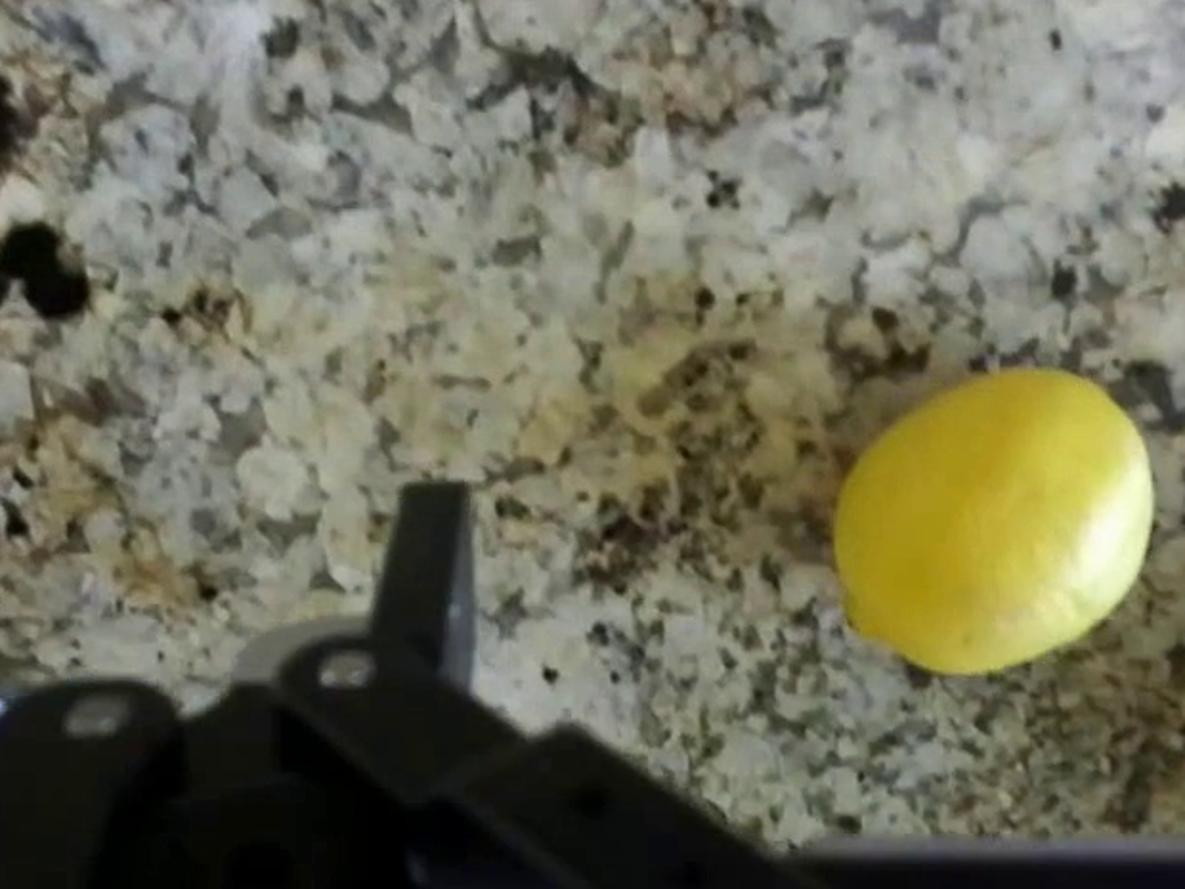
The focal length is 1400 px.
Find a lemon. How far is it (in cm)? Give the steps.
Location: (998, 494)
Opposite edges: (844, 588), (1146, 454)
Size in pixels = √((1146 − 844)² + (588 − 454)²) = 330 px
Physical size ≈ 6.6 cm
Distance = focal length × physical size ÷ size in pixels = 1400 × 6.6 ÷ 330 = 28.0 cm
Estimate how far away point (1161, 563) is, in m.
0.332
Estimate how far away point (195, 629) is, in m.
0.340
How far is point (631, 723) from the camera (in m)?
0.347
